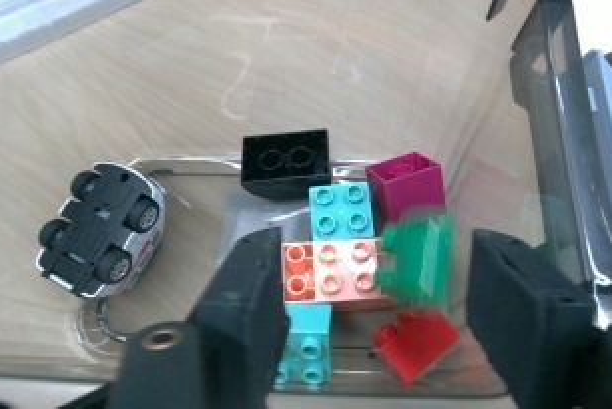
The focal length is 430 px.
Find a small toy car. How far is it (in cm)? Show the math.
Position in the image: (98, 242)
Opposite edges: (68, 287), (140, 175)
Apparent span = √((140 − 68)² + (287 − 175)²) = 133 px
True span ≈ 6.3 cm
Depth = focal length × true span / apparent span = 430 × 6.3 / 133 = 20.4 cm
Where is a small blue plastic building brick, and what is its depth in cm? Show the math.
Position in the image: (339, 202)
Opposite edges: (312, 214), (371, 208)
Apparent span = √((371 − 312)² + (214 − 208)²) = 59 px
True span ≈ 3.1 cm
Depth = focal length × true span / apparent span = 430 × 3.1 / 59 = 22.6 cm
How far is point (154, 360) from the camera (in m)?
0.062
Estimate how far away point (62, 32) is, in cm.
31.4
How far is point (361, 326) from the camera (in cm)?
22.4
